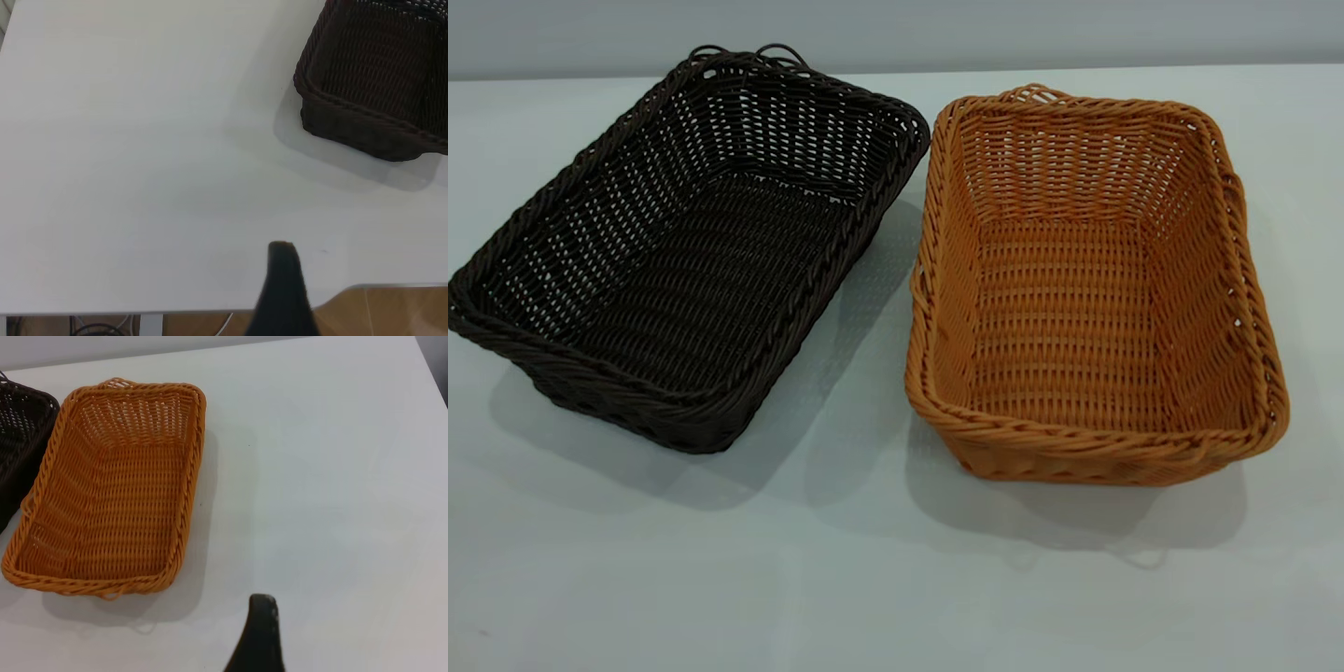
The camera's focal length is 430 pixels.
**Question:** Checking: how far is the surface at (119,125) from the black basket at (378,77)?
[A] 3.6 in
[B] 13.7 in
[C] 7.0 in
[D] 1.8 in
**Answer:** [B]

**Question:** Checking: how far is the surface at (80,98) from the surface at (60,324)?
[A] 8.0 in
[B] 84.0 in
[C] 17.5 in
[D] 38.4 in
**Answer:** [D]

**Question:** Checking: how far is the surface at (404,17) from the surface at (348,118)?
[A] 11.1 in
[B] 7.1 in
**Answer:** [A]

